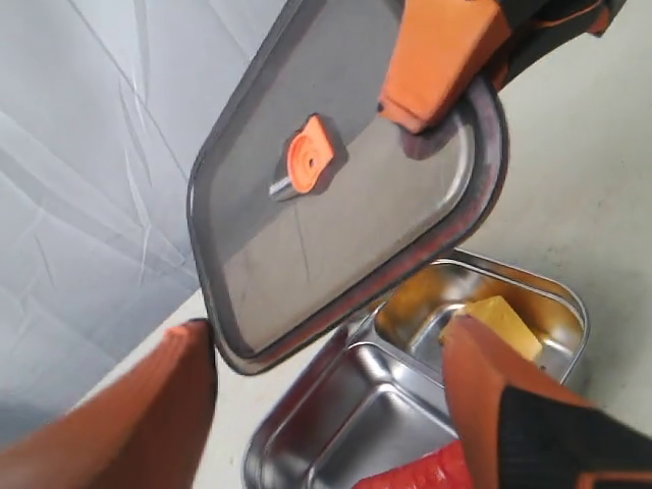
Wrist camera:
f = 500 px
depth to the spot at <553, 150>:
0.499 m
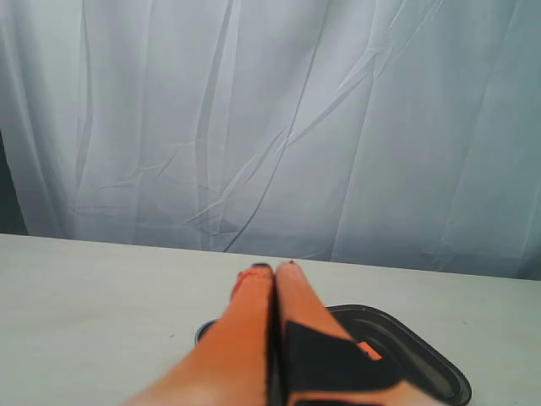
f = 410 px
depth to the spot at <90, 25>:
0.682 m
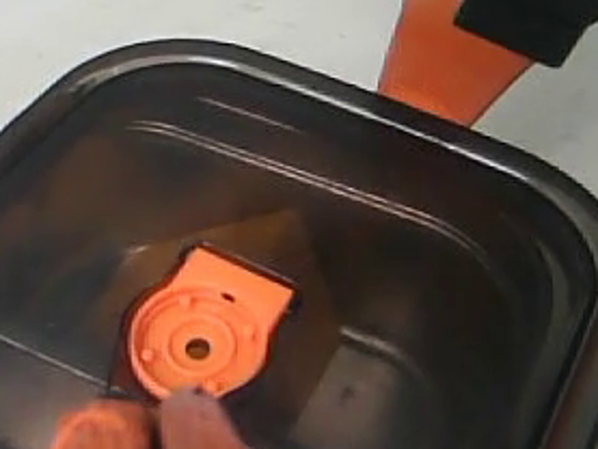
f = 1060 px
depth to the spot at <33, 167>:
0.277 m
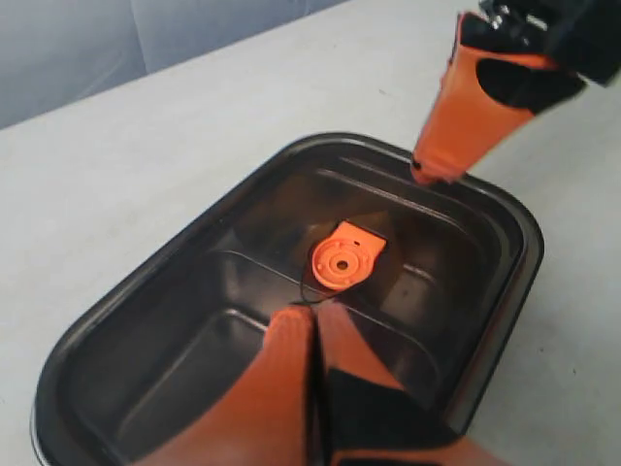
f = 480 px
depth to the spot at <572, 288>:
0.320 m
